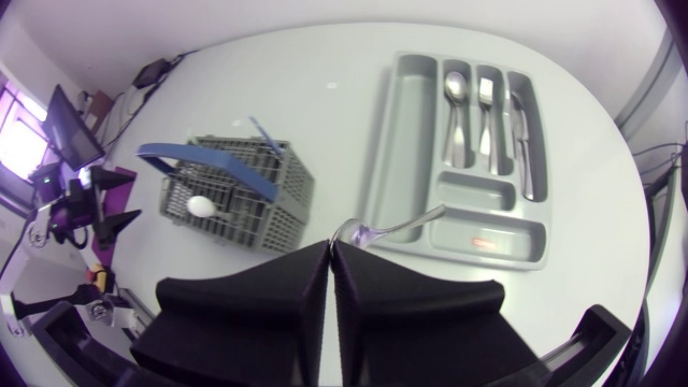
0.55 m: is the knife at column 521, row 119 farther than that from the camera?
Nope

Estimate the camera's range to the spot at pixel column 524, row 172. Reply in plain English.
That's 0.317 m.

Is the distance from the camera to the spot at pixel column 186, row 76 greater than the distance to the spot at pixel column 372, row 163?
Yep

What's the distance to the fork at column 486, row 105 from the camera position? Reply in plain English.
Around 0.376 m.

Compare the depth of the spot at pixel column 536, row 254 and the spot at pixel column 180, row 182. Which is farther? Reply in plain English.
The spot at pixel column 180, row 182 is the farther one.

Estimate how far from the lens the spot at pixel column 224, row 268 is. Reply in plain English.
Somewhere near 0.394 m.

